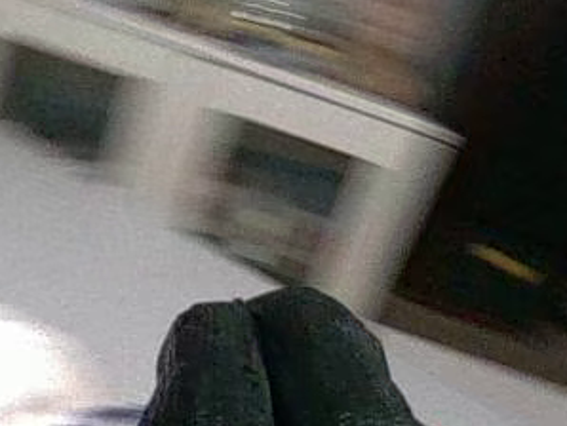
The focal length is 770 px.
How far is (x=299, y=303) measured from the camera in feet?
0.298

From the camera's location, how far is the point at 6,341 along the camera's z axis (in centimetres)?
34.7

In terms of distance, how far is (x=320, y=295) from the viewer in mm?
95

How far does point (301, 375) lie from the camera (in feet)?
0.247

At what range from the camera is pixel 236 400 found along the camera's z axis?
0.227 feet

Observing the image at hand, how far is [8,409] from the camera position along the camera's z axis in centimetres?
31.9

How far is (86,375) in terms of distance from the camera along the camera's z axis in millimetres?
462

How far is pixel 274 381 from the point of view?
77mm
